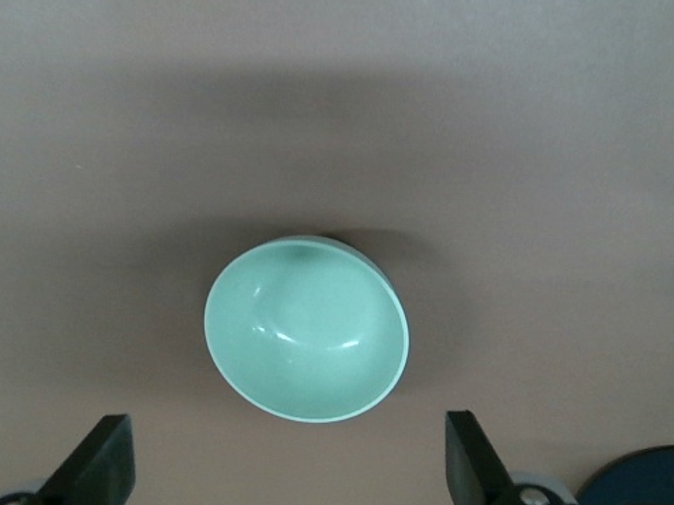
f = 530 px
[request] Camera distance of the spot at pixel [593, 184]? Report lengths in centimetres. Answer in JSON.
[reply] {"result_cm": 33.7}
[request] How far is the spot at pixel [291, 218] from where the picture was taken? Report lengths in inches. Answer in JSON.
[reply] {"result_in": 14.7}
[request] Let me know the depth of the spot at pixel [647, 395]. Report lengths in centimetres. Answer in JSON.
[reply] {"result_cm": 38.8}
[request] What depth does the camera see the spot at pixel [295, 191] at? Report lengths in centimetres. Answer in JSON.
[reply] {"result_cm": 36.6}
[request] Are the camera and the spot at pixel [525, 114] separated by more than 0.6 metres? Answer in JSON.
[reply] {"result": false}
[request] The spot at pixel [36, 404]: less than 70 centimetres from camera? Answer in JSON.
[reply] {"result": true}
